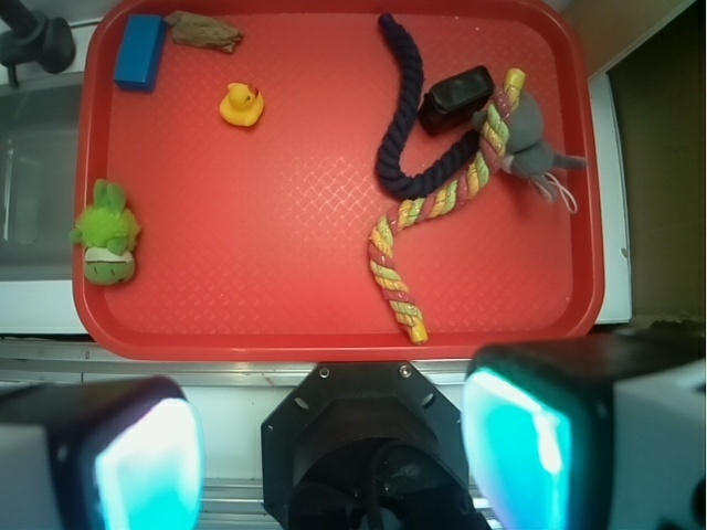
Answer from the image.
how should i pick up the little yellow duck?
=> gently, with a light pinch
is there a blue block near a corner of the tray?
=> yep, top left corner
The spot at pixel (228, 329) is how far from the camera? [centimeters]
=> 27.8 cm.
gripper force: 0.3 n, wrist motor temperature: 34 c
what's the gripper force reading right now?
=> the gripper force is reading 0.3 n.
So how far away from us is the spot at pixel (403, 191) in this picture? [centimeters]
=> 28.2 cm.
Estimate the camera's range to the spot at pixel (103, 31). [centimeters]
=> 27.1 cm.
From the viewpoint of this shot, is the duck at (242, 105) under 50 cm away? Return a boolean.
=> True
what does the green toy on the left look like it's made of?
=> it looks like it's made of soft, fuzzy plush fabric.
